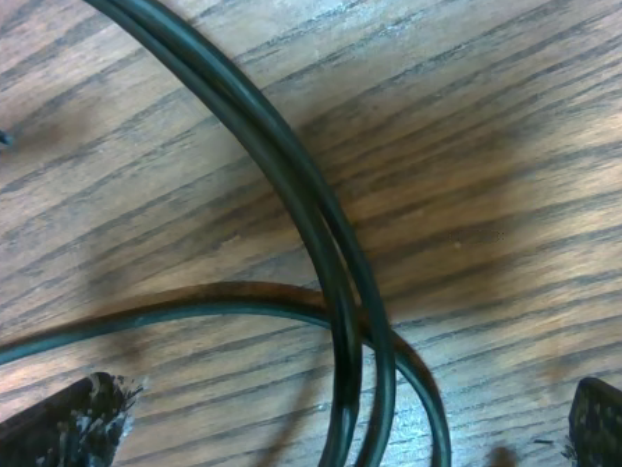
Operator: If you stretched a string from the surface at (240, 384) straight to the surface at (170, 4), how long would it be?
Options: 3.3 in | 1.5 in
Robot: 3.3 in
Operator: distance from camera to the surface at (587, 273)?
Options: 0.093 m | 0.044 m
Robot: 0.093 m
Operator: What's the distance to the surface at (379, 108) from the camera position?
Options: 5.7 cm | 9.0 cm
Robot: 9.0 cm
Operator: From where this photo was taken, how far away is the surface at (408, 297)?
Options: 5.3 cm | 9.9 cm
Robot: 9.9 cm
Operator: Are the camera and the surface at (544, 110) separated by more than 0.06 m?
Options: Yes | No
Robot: Yes
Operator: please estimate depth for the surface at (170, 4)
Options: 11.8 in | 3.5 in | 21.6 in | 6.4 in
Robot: 3.5 in
